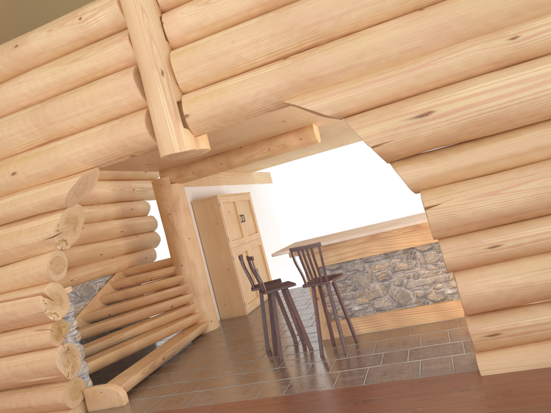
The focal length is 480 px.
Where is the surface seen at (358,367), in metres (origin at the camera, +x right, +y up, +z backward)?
(0.86, -1.67, -4.95)

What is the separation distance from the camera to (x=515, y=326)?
4.00 m

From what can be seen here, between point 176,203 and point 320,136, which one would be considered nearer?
point 176,203

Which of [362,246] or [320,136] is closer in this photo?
[362,246]

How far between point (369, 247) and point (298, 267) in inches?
39.9

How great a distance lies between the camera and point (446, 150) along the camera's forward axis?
4228mm

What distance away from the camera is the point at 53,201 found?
17.8ft

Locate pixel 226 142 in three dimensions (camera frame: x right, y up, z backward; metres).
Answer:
(-0.76, 1.01, -7.48)

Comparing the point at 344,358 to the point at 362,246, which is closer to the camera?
the point at 344,358

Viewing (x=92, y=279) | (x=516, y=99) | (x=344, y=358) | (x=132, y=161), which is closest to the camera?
(x=516, y=99)

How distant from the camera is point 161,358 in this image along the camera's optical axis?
6.80 metres

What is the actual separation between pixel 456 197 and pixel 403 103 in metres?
0.94

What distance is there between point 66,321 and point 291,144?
4306 millimetres

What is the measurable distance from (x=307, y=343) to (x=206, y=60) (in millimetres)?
3553

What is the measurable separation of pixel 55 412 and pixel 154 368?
1.35 metres

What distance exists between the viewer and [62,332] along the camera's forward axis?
5.67 metres

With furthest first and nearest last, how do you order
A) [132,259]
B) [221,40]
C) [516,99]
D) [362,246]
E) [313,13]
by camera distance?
[132,259] → [362,246] → [221,40] → [313,13] → [516,99]

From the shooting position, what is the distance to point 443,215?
409 cm

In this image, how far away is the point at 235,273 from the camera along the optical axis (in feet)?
30.5

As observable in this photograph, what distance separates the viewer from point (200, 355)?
7.05 m

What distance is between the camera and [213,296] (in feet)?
30.9

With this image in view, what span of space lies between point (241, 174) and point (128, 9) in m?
7.78

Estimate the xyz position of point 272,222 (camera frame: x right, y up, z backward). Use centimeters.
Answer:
(-10, -48, -1383)
